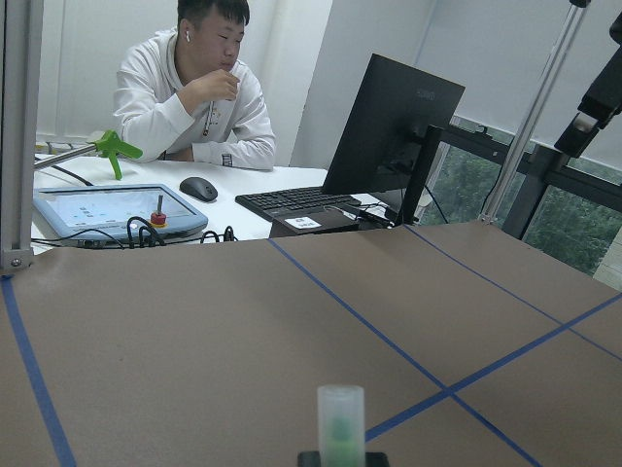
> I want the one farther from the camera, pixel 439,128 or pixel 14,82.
Pixel 439,128 is the more distant one.
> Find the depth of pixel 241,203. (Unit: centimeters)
It's roughly 121.0 cm from the lens.
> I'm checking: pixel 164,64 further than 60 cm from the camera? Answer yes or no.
Yes.
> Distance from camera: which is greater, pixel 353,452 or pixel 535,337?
Pixel 535,337 lies farther out.
